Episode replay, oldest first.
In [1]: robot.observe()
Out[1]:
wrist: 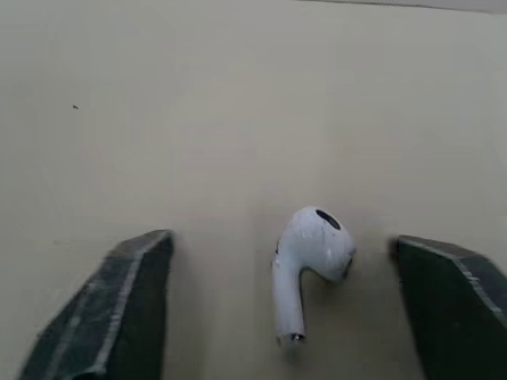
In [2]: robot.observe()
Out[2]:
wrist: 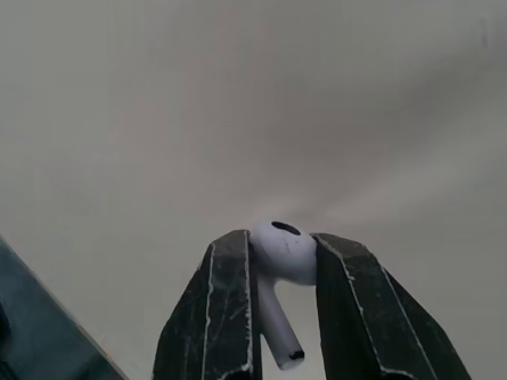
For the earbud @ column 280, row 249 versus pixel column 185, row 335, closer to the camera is pixel column 185, row 335.
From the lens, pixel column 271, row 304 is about 4 in away.
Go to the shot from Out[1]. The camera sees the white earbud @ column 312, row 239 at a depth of 4 in.
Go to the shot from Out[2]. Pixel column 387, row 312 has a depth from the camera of 3 in.
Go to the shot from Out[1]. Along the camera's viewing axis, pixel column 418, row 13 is 6 in out.
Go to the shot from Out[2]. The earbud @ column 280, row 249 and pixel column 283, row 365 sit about 1 in from each other.
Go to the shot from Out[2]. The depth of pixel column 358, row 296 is 3 in.
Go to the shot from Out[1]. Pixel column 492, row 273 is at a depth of 3 in.
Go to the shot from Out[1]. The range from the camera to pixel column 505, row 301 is 3 in.
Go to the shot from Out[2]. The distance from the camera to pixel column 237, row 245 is 3 in.
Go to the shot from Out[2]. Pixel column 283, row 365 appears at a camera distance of 3 in.
